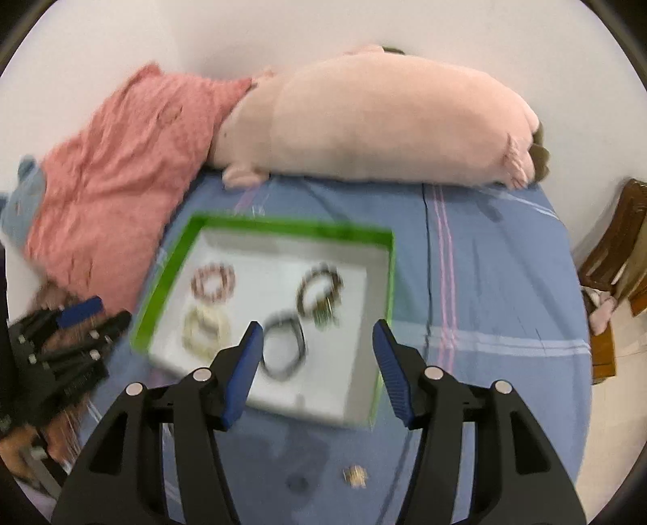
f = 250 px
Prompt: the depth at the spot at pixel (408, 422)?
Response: 62 millimetres.

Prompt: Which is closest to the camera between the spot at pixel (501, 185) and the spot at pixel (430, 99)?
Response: The spot at pixel (430, 99).

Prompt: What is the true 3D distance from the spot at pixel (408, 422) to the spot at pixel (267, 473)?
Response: 245 millimetres.

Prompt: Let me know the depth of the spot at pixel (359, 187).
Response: 419 millimetres.

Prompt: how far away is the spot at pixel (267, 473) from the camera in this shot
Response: 199 millimetres.

